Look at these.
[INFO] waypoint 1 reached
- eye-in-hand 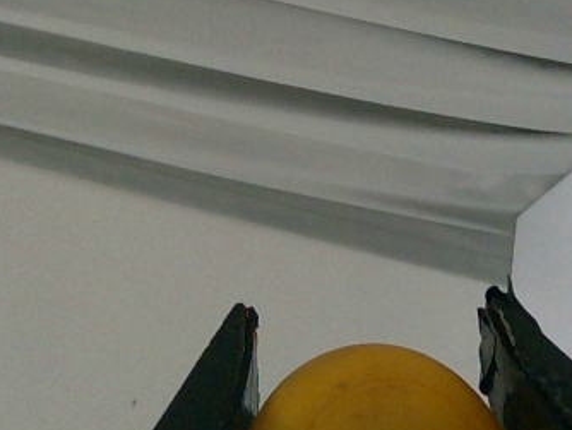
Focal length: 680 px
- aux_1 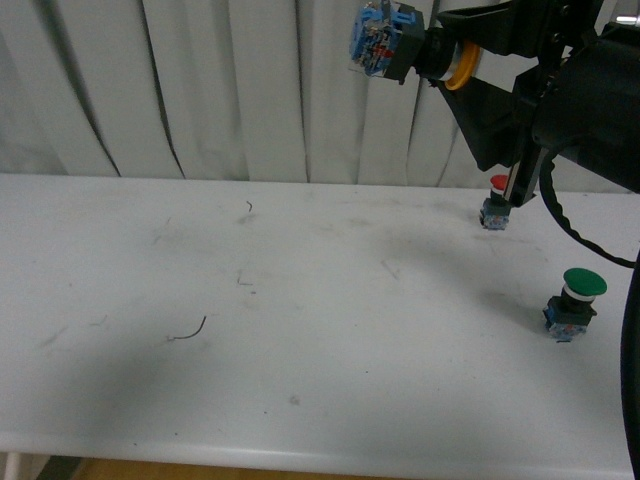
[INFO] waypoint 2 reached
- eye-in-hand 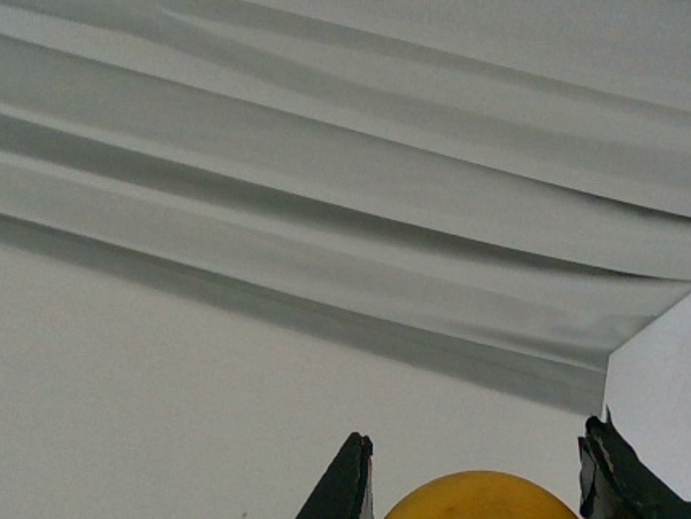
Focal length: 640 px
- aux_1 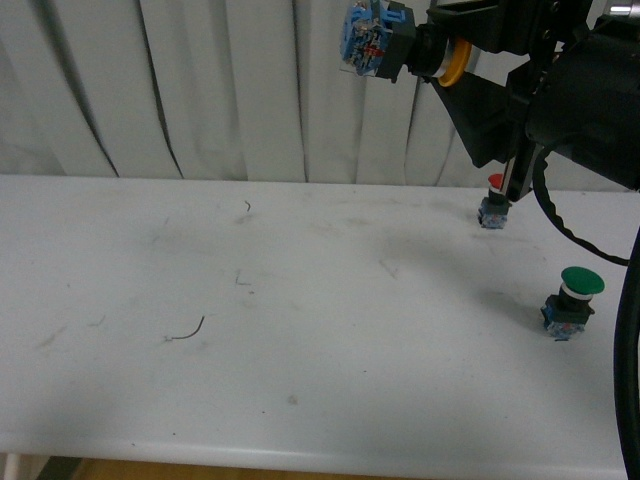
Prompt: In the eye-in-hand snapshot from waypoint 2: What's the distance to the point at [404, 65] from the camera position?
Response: Approximately 45.8 cm.

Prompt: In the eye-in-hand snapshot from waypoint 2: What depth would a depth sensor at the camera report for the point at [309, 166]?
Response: Approximately 60.0 cm.

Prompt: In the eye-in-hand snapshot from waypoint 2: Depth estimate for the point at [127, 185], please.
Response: Approximately 71.9 cm.

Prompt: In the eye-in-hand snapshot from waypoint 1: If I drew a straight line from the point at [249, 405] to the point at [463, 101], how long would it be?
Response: Approximately 58.0 cm.

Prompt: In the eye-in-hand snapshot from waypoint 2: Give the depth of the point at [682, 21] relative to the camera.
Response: Approximately 36.2 cm.

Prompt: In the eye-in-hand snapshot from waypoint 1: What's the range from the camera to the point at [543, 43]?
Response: Approximately 52.9 cm.

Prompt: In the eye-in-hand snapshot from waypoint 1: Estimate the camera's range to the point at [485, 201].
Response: Approximately 84.0 cm.

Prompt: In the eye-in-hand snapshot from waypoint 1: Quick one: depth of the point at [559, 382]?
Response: Approximately 8.1 cm.

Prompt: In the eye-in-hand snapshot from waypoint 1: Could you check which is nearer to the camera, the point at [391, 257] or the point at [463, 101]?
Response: The point at [463, 101].

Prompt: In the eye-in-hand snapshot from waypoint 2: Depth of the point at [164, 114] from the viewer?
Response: Approximately 58.5 cm.

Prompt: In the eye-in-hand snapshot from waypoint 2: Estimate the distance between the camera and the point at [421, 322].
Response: Approximately 86.8 cm.

